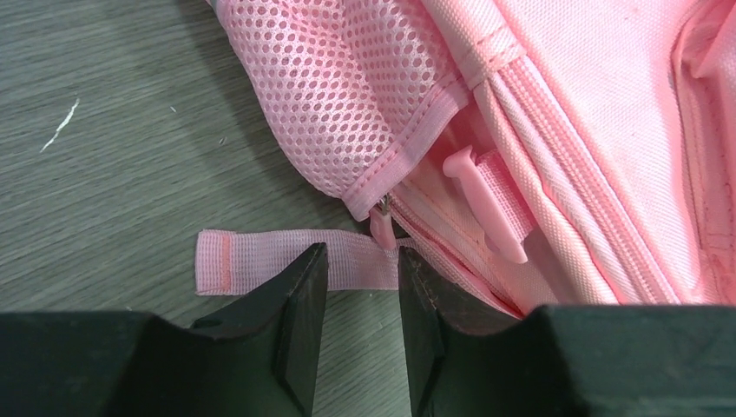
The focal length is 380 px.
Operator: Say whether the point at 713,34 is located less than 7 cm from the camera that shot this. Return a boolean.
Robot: False
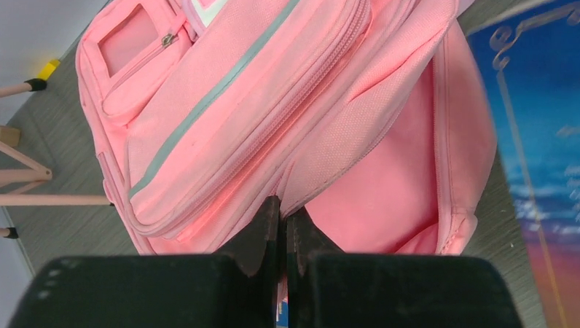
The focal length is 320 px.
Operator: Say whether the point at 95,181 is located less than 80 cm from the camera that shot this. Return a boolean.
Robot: True
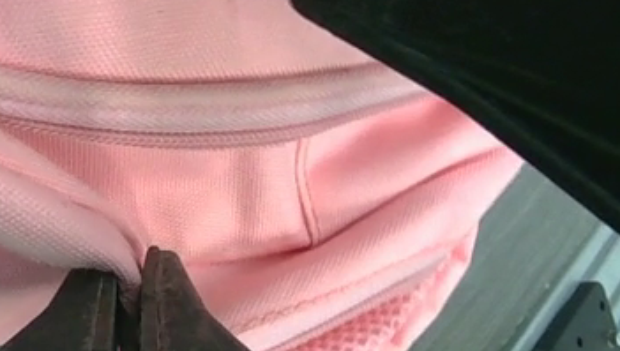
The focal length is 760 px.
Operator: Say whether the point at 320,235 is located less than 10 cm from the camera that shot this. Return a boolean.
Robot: False
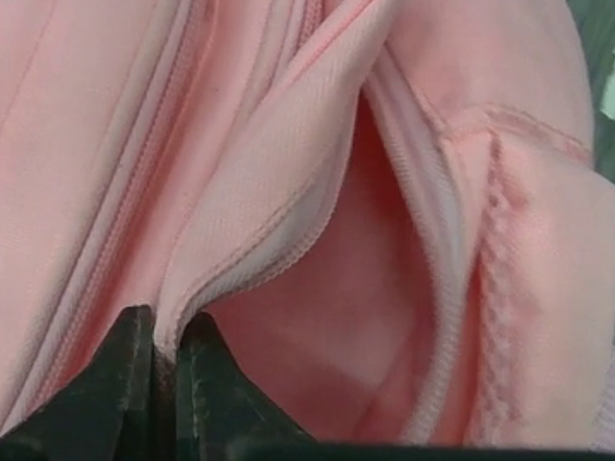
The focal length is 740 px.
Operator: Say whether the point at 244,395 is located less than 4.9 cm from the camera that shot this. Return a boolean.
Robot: False
